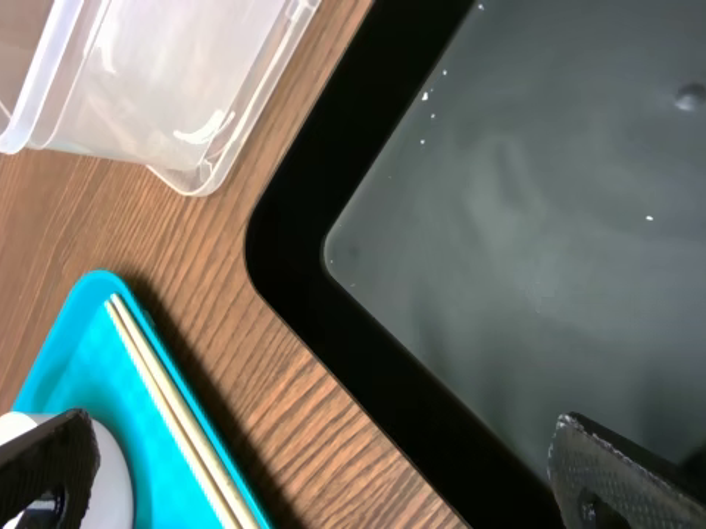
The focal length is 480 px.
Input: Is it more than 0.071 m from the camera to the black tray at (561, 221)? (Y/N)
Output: Y
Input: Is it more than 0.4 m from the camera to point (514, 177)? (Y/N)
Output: N
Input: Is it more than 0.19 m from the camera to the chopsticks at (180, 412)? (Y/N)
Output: Y
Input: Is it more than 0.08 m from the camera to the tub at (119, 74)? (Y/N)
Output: Y
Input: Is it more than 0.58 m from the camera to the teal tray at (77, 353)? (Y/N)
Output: N
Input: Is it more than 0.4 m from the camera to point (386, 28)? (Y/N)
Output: N
